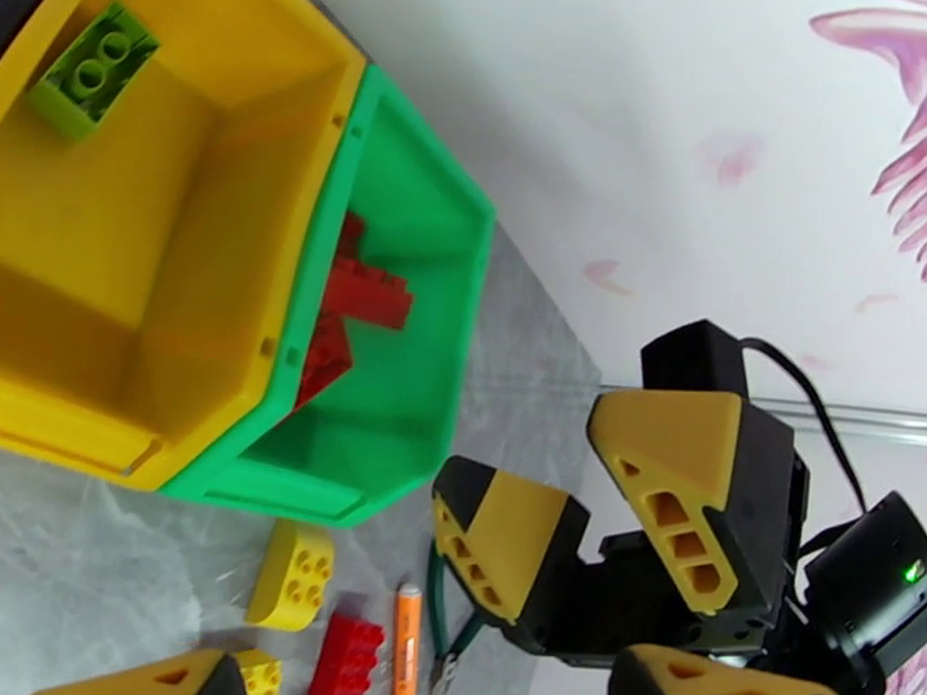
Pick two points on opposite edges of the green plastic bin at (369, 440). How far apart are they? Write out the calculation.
True size ~ 18.3 cm
Edges: (282, 516), (455, 162)
Size in pixels = sqrt((455 - 282)**2 + (516 - 162)**2) = 394 px
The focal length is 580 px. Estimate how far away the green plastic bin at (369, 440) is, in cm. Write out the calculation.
Depth = focal length * true size / size in pixels = 580 * 18.3 / 394 = 26.9 cm
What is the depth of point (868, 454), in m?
0.589
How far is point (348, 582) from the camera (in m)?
0.345
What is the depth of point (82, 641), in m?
0.193
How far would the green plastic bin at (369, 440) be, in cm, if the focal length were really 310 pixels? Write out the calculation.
Depth = focal length * true size / size in pixels = 310 * 18.3 / 394 = 14.4 cm
